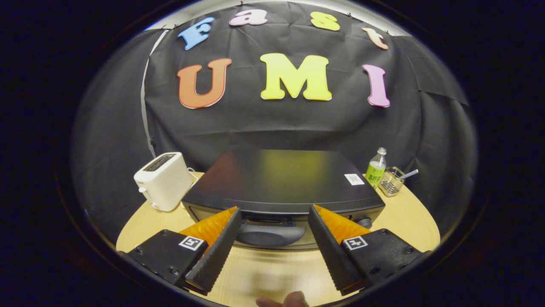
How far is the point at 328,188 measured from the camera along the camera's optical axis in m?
0.211

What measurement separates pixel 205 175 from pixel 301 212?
0.197m

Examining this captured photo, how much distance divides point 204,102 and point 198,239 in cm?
67.4

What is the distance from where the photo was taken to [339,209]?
162 millimetres

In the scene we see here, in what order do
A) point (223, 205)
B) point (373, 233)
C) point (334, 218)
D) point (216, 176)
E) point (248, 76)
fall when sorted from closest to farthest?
point (373, 233), point (334, 218), point (223, 205), point (216, 176), point (248, 76)

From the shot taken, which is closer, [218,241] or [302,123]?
[218,241]

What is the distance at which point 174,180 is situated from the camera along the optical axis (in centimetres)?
38.0

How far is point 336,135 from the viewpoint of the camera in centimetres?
61.4

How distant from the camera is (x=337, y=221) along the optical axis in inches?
4.00

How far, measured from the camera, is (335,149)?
2.109ft

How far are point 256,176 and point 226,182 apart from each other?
2.20 inches

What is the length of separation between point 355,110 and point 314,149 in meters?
0.318

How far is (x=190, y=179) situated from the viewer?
49.2cm

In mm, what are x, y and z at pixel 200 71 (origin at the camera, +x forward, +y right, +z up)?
(481, -383, 486)

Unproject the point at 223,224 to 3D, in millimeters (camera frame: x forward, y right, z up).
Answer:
(105, -49, -72)

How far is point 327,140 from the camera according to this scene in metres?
0.624

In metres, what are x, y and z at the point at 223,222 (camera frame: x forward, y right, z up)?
(0.107, -0.050, -0.072)

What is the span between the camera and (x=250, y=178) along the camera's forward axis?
0.806 ft

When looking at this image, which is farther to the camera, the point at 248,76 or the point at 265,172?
the point at 248,76

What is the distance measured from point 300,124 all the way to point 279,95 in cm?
17.8

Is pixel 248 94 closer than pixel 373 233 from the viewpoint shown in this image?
No

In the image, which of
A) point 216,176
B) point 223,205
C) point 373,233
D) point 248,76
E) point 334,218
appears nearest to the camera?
point 373,233

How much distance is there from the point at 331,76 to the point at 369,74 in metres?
0.258
